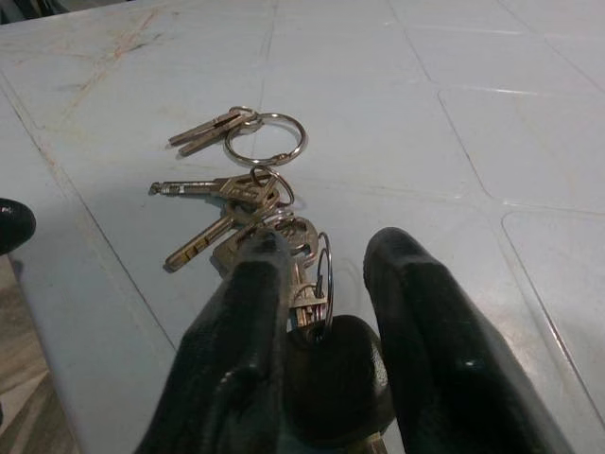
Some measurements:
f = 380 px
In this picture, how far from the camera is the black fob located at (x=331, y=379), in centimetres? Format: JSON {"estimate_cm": 9.4}
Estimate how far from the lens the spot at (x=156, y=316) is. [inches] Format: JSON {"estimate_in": 4.7}
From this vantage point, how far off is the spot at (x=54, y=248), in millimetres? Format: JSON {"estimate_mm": 138}
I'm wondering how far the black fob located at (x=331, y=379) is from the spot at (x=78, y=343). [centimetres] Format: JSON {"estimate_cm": 7.6}
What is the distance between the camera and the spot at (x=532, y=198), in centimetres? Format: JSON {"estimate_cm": 15.8}
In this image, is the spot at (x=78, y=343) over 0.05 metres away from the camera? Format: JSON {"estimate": true}
